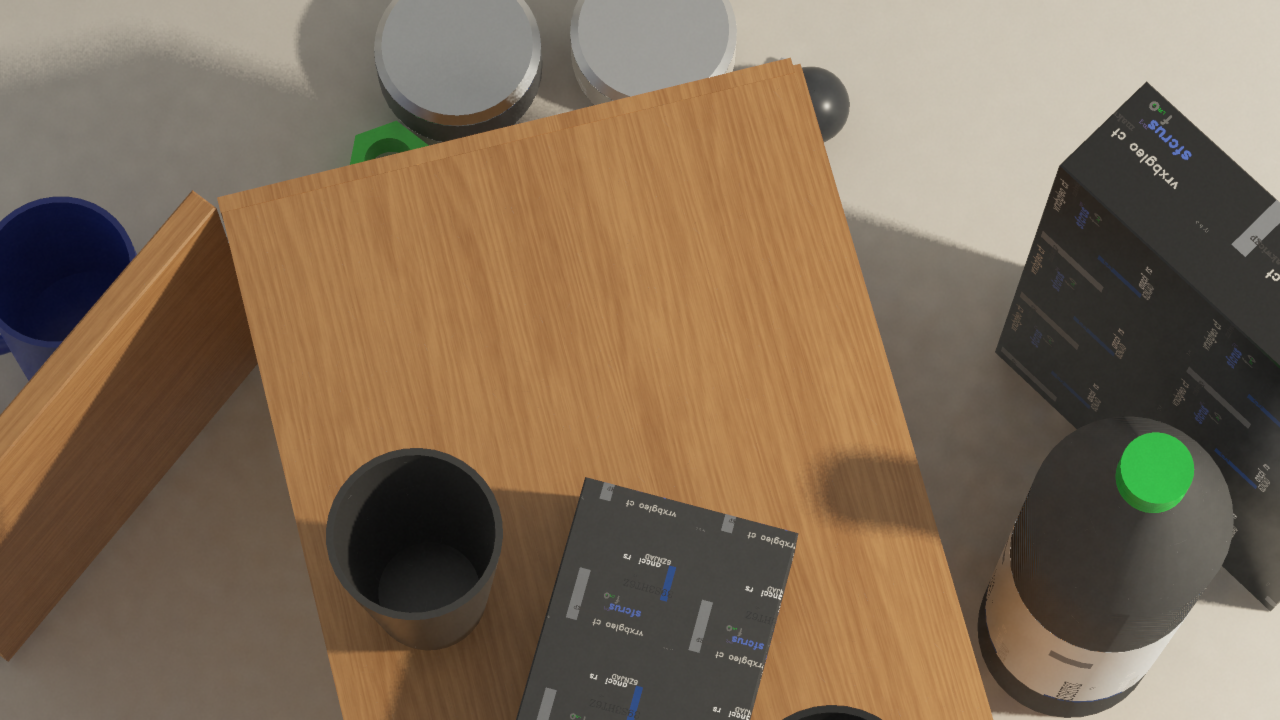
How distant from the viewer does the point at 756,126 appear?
155.1 cm

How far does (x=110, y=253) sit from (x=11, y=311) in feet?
0.186

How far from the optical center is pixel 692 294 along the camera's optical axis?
1529mm

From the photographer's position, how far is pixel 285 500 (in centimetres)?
173.4

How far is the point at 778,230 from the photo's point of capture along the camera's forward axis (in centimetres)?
153.7

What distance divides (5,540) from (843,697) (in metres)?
0.394

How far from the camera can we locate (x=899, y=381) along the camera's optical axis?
5.749 feet

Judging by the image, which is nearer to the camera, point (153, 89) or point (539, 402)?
point (539, 402)

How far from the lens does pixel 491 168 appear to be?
1.546 m

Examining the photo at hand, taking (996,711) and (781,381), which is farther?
(996,711)

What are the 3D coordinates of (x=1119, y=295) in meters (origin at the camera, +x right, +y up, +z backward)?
(0.214, 0.029, -1.552)

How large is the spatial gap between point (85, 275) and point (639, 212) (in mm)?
360

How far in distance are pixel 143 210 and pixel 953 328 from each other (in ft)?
1.369

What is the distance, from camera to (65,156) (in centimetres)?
178.6

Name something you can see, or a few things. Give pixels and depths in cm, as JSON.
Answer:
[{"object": "can", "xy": [649, 44], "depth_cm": 176.7}]

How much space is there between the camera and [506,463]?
1.507m

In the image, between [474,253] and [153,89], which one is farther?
[153,89]

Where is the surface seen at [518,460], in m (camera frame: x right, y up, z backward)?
(-0.053, -0.044, -1.507)
